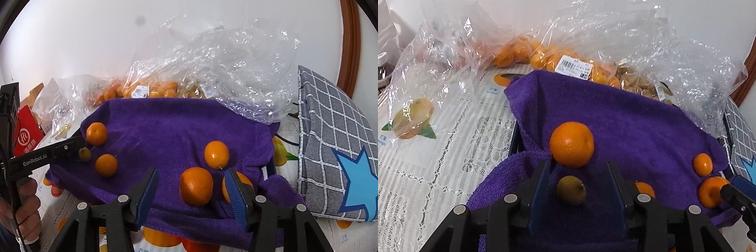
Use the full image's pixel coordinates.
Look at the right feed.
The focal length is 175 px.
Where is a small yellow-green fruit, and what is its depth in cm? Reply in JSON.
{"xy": [571, 190], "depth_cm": 12.8}
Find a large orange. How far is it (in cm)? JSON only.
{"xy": [572, 144], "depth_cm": 14.8}
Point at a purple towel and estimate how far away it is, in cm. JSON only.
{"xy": [636, 122], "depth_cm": 26.2}
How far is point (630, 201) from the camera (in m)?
0.07
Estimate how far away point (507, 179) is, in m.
0.11
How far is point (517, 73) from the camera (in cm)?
27.4
